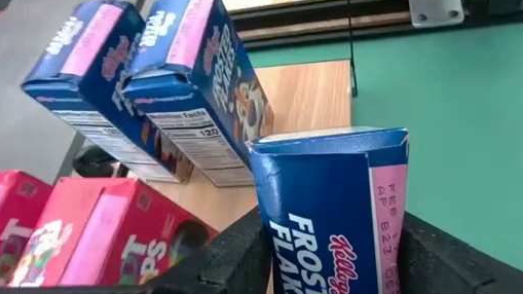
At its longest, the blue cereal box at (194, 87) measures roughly 13 centimeters.
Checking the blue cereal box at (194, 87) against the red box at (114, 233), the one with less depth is the red box.
